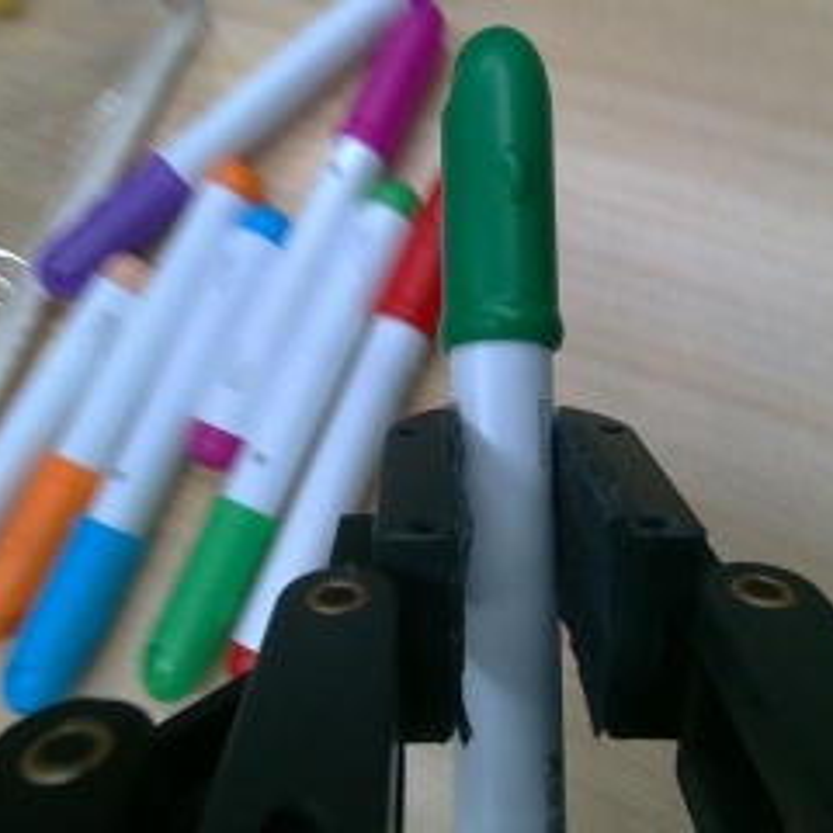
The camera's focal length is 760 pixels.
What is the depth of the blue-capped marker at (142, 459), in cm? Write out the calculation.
Physical size ~ 1.5 cm
Edge pixels: (121, 448), (176, 476)
Size in the image = sqrt((176 - 121)**2 + (476 - 448)**2) = 62 px
Depth = focal length * physical size / size in the image = 760 * 1.5 / 62 = 18.4 cm
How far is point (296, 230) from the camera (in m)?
0.190
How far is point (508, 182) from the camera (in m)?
0.103
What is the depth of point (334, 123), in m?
0.212
